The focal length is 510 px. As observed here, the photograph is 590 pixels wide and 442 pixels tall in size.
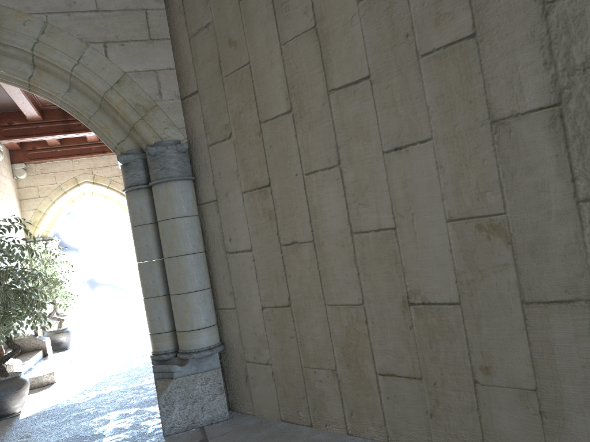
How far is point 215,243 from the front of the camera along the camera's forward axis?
3223 millimetres

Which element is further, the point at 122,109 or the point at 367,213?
the point at 122,109

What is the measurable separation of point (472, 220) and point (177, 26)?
228 centimetres

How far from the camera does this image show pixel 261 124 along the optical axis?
9.14 ft

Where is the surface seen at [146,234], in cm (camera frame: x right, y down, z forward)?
(-94, -6, 322)

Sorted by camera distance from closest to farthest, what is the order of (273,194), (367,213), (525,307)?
(525,307) → (367,213) → (273,194)

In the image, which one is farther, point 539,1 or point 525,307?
point 525,307

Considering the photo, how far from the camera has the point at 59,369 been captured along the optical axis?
214 inches

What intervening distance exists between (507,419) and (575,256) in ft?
2.32

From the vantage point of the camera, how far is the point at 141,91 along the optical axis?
10.2 ft

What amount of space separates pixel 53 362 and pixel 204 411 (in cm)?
339

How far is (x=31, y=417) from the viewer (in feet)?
13.1

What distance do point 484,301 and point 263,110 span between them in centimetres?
152

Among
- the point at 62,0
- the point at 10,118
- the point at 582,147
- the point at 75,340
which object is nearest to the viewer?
the point at 582,147

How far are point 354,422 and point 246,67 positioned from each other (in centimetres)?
198

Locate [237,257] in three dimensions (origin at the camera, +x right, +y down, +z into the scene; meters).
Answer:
(-0.35, 0.08, 3.08)

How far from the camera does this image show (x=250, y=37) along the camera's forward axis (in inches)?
109

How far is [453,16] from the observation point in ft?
6.43

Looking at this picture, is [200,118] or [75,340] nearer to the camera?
[200,118]

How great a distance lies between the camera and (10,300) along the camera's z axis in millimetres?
4045

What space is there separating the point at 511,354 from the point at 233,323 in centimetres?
173

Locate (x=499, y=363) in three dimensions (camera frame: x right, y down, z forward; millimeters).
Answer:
(804, 467, 2008)

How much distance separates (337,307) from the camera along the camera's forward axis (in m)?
2.57
